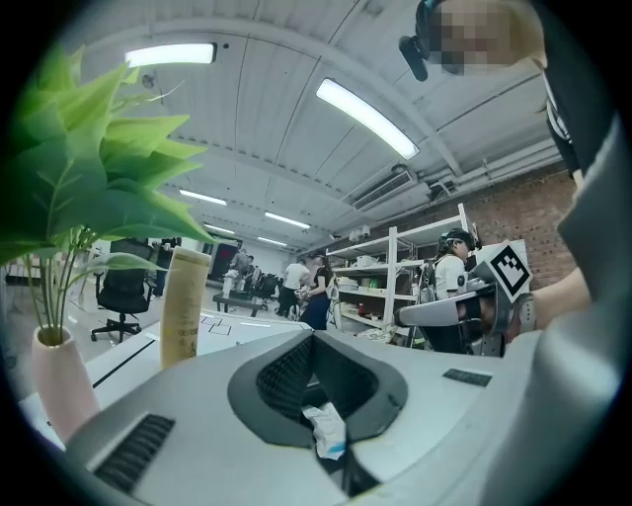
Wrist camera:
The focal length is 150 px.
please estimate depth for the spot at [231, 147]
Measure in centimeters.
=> 209 cm.
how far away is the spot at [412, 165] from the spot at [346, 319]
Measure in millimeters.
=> 3161 mm.
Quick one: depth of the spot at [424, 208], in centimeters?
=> 230 cm.
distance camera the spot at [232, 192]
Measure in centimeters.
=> 353 cm.
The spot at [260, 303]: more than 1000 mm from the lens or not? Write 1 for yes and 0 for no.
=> 1
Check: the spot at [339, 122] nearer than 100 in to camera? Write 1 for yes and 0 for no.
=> 1
